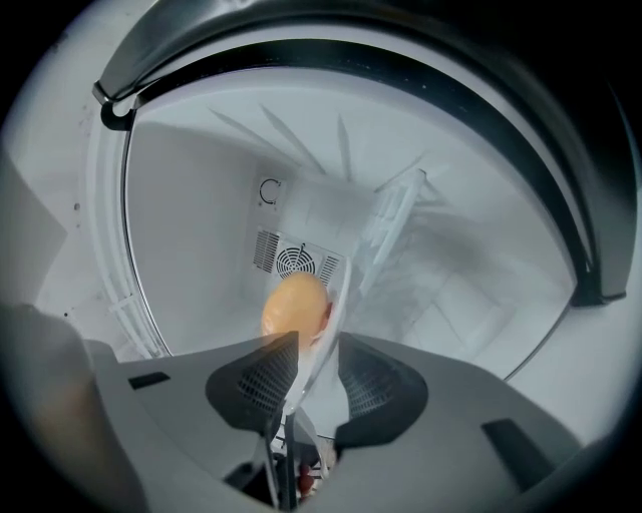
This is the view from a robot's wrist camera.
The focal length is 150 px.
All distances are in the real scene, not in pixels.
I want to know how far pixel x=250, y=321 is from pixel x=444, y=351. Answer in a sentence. I get 392 millimetres.
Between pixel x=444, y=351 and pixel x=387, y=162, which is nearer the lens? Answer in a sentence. Pixel x=387, y=162 is in front.
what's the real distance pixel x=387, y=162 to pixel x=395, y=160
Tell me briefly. About 8 millimetres.
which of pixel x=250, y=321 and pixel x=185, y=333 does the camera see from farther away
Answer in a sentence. I'd go with pixel x=250, y=321.
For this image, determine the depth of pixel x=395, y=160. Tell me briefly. About 74 millimetres.
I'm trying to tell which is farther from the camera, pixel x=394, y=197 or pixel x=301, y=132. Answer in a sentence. Pixel x=394, y=197, it's more distant.
